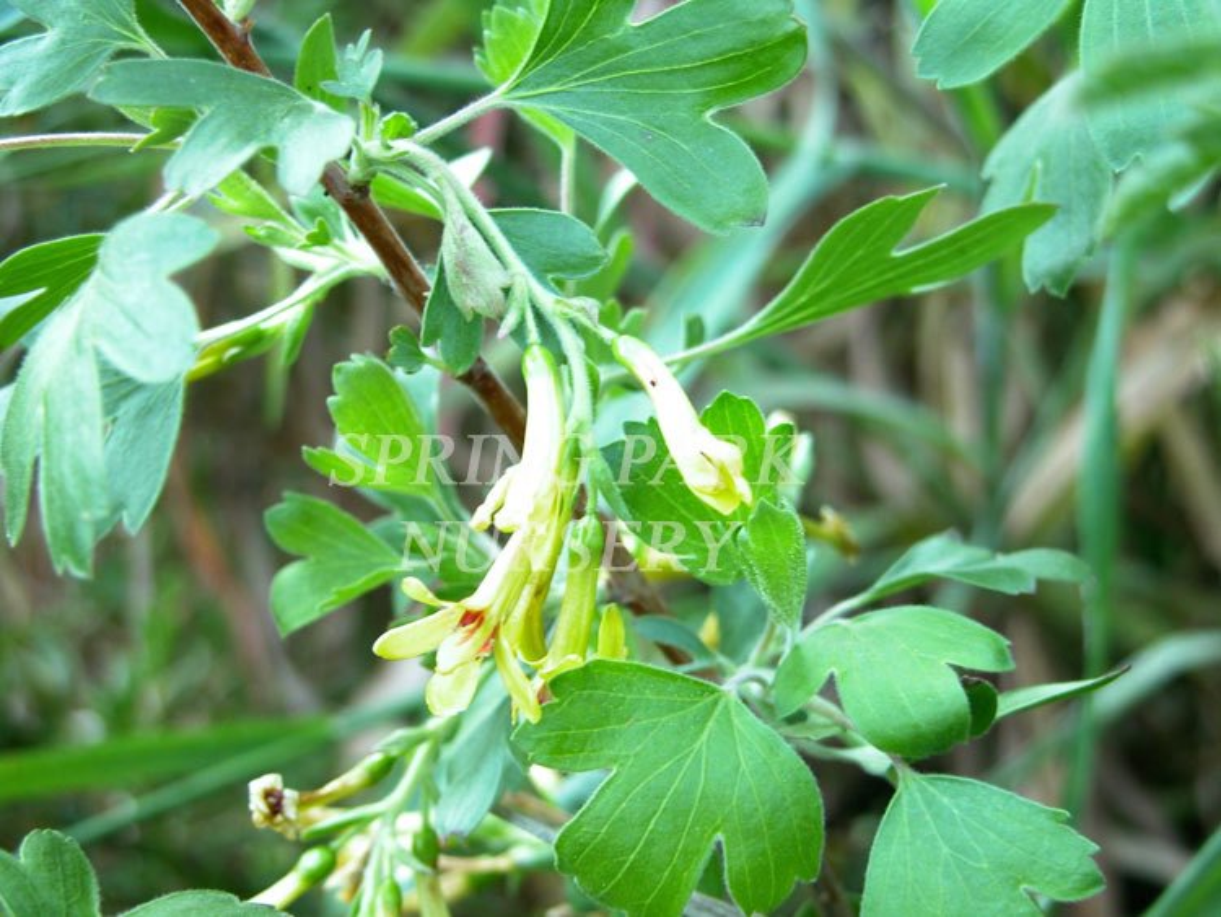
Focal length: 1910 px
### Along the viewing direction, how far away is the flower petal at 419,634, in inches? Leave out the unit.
6.1

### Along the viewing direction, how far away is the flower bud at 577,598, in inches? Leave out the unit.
6.3

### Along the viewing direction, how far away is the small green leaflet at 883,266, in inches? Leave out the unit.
6.9

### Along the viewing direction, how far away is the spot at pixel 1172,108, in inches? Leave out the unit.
6.6

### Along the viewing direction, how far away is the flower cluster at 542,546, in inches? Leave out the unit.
6.1

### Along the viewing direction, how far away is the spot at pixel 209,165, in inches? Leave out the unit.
5.7

